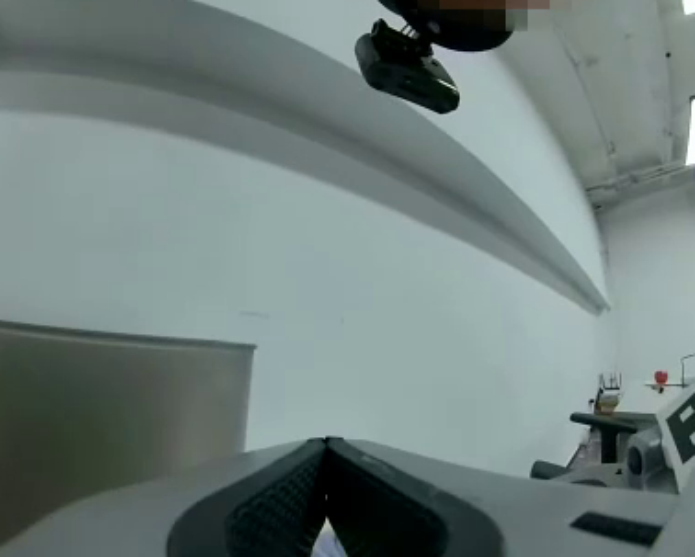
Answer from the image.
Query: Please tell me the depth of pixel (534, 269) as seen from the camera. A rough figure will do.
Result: 132 cm from the camera.
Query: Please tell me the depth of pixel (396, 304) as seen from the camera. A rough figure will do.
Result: 63 cm from the camera.
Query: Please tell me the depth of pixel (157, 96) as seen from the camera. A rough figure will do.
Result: 39 cm from the camera.
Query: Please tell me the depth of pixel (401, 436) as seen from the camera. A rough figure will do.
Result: 58 cm from the camera.
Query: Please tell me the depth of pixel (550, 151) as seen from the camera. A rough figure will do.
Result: 160 cm from the camera.
